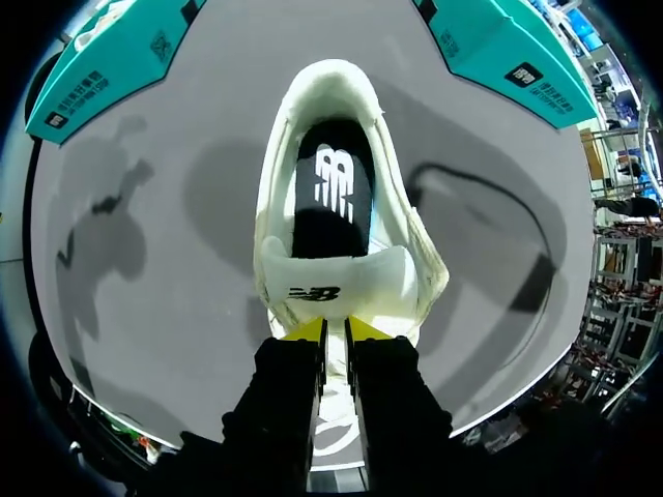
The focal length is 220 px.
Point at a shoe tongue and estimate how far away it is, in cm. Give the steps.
Pixel: (376, 284)
Edges: (265, 276), (416, 288)
Apparent size = √((416 - 265)² + (288 - 276)²) = 151 px
True size ≈ 7.7 cm
Depth = focal length × true size / apparent size = 220 × 7.7 / 151 = 11.2 cm
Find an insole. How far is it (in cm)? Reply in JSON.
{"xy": [335, 181], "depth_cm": 15.8}
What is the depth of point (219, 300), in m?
0.194
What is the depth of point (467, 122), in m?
0.219
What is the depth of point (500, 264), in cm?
23.2
